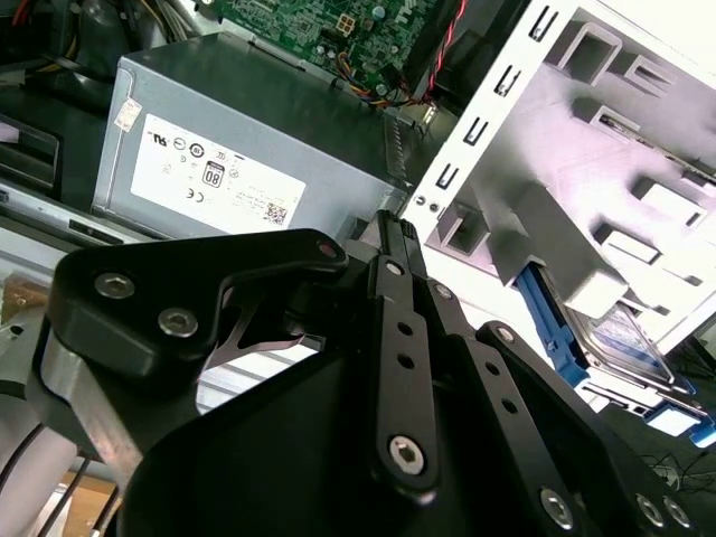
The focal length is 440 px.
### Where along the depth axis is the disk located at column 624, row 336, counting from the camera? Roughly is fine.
33 centimeters

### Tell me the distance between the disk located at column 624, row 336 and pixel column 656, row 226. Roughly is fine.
12 centimeters

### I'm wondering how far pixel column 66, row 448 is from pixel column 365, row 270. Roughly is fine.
44 centimeters

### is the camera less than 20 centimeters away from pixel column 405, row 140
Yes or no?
no

